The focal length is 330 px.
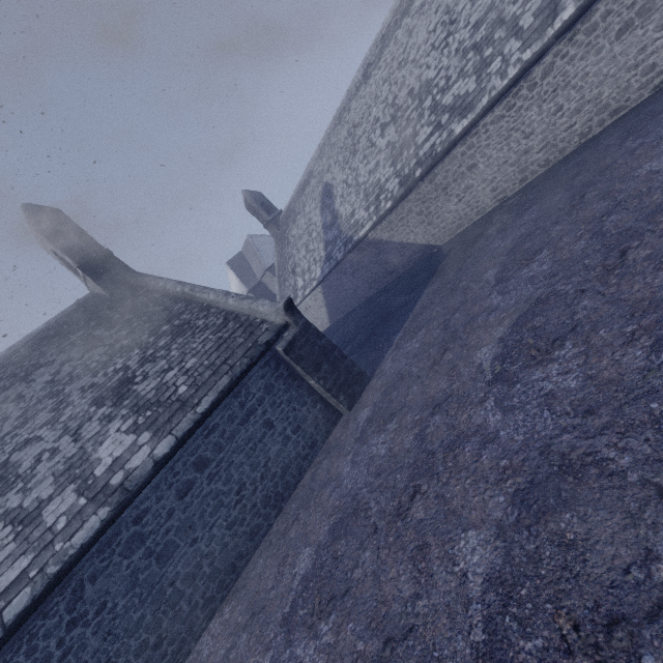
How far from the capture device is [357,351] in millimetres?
12875

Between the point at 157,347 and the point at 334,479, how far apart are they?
6.25 metres

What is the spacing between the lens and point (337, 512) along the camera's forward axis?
5.87 m

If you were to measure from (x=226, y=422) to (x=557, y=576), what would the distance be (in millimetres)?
6651

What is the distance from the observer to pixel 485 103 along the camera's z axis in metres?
10.6

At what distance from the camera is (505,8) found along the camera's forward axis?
33.3 ft

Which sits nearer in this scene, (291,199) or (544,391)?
(544,391)

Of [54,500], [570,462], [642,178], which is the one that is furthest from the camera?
[54,500]

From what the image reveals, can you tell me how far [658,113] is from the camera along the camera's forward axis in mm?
7484

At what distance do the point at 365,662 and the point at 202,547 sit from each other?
183 inches

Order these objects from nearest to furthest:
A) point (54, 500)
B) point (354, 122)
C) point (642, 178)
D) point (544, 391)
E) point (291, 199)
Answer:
point (544, 391) < point (642, 178) < point (54, 500) < point (354, 122) < point (291, 199)

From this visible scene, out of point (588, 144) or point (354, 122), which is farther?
point (354, 122)

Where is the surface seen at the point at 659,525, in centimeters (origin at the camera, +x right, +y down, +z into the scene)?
(241, 143, 243)

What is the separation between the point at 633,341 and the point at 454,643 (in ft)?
11.8

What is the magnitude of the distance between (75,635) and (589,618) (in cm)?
774

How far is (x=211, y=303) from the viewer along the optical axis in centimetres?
1038

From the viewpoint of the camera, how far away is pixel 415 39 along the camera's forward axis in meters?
14.0

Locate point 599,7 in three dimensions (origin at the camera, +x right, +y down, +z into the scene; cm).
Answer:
(659, -797, 816)

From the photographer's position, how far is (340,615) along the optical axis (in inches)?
163

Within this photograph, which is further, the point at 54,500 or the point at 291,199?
the point at 291,199

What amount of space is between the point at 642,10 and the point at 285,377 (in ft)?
40.4

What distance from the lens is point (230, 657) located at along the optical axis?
17.2 ft

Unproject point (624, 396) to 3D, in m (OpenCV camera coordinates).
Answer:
(2.96, 0.65, 3.35)
